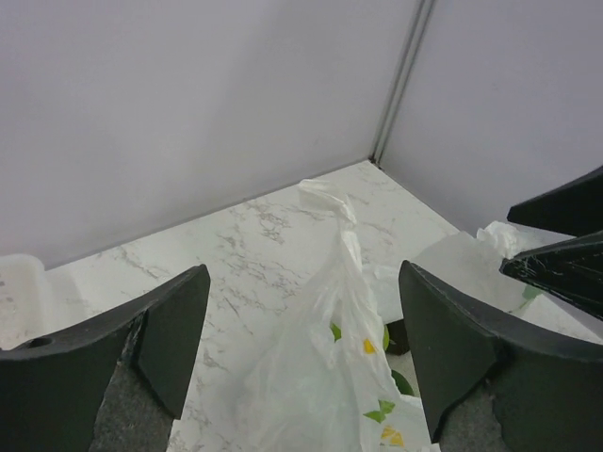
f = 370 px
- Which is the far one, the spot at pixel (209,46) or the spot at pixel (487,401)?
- the spot at pixel (209,46)
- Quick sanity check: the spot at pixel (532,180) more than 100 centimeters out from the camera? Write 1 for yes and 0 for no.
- 0
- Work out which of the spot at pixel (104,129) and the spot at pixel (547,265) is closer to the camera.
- the spot at pixel (547,265)
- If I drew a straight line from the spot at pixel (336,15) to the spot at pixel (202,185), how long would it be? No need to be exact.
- 39 centimeters
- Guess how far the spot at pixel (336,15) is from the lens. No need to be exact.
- 65 centimeters
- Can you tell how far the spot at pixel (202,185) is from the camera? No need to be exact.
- 70 centimeters
